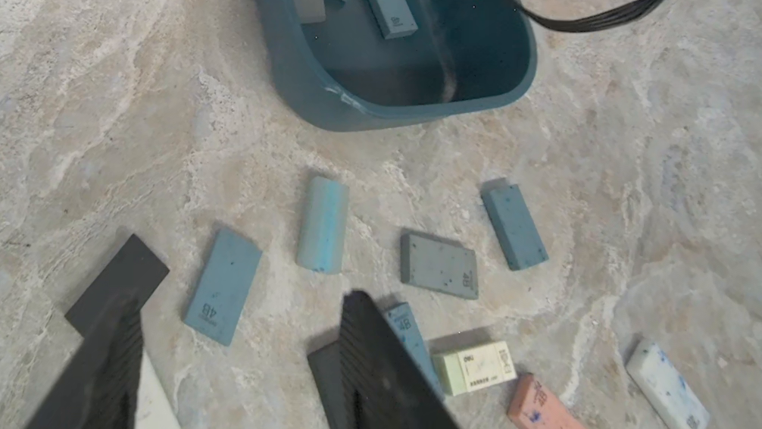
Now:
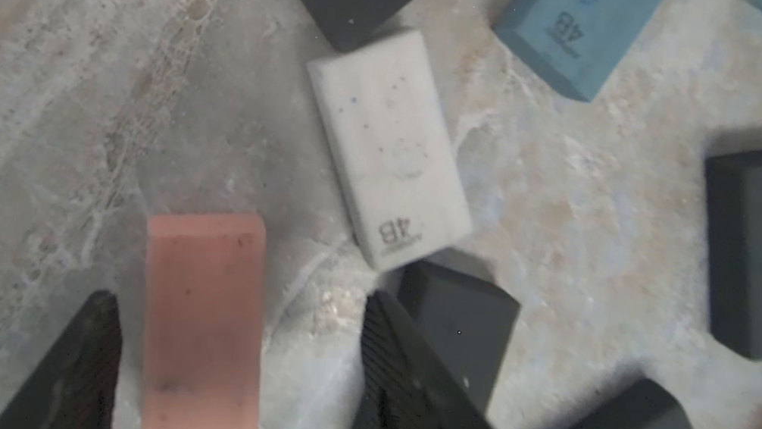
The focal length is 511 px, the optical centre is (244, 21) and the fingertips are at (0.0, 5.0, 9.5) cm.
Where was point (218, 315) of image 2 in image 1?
out of view
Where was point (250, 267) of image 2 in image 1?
out of view
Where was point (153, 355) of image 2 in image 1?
out of view
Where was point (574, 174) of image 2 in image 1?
[241, 388]
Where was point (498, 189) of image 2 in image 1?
[203, 410]
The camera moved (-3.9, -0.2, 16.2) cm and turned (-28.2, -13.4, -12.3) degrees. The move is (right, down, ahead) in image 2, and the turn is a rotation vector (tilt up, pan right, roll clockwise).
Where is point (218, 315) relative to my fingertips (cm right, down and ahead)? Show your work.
Match in image 1: out of view, so can't triangulate
Estimated depth: about 10.3 cm
Right of the camera: about -0.5 cm
Down from the camera: about 5.6 cm
From the fingertips = (right, down, depth) - fingertips = (-0.5, 5.6, 10.3) - (0.0, 5.0, 9.5) = (-0.5, 0.6, 0.8) cm
Between the fingers? yes
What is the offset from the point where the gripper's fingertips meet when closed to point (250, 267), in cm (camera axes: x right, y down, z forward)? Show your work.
Match in image 1: out of view, so can't triangulate
Estimated depth: about 10.2 cm
Right of the camera: about 0.1 cm
Down from the camera: about 4.6 cm
From the fingertips = (right, down, depth) - fingertips = (0.1, 4.6, 10.2) - (0.0, 5.0, 9.5) = (0.1, -0.4, 0.7) cm
Between the fingers? maybe
